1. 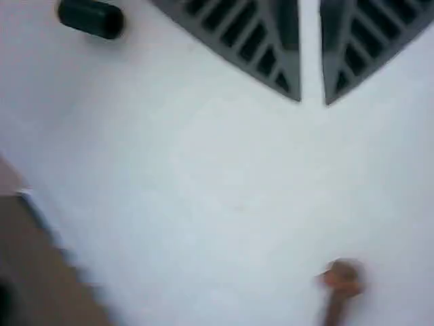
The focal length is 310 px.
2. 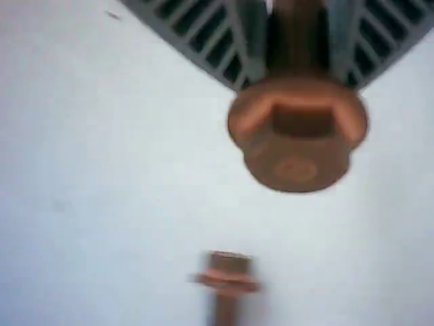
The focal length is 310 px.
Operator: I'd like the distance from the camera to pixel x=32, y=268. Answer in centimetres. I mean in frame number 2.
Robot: Its depth is about 21.3 centimeters.
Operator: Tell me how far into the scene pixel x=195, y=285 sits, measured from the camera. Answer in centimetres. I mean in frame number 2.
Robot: It's 23.4 centimeters away.
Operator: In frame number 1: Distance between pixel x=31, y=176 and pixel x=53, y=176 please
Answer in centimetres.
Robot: Estimated: 1.5 centimeters.
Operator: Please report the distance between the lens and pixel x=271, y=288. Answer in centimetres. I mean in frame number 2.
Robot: About 24.5 centimeters from the camera.
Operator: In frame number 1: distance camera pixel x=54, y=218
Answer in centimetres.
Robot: Around 23.3 centimeters.
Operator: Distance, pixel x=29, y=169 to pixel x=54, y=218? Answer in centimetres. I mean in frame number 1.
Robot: Straight line: 4.1 centimeters.
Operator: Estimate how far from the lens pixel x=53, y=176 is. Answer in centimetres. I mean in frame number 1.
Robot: I'd say 23.1 centimeters.
